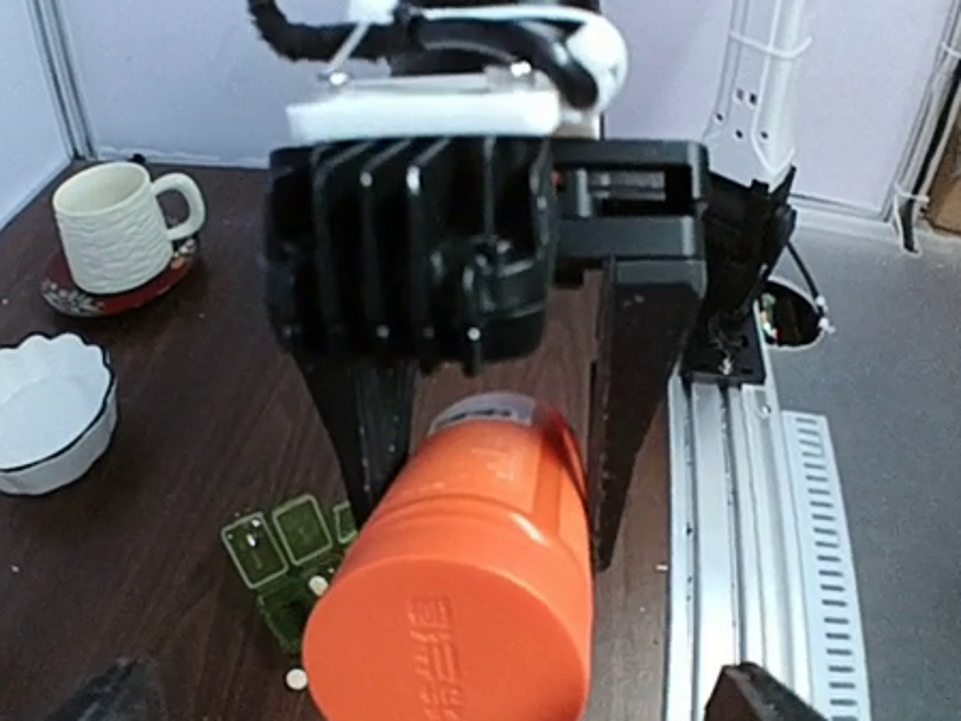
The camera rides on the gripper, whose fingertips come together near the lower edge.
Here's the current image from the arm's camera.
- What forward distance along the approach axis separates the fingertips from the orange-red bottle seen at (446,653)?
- The orange-red bottle seen at (446,653): 0.8 inches.
